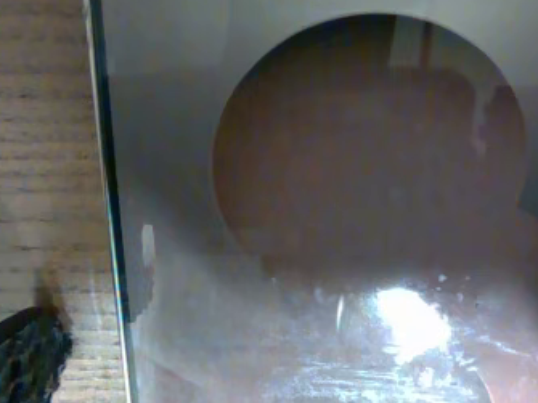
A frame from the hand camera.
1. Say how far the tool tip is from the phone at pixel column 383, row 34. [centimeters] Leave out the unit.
5.6
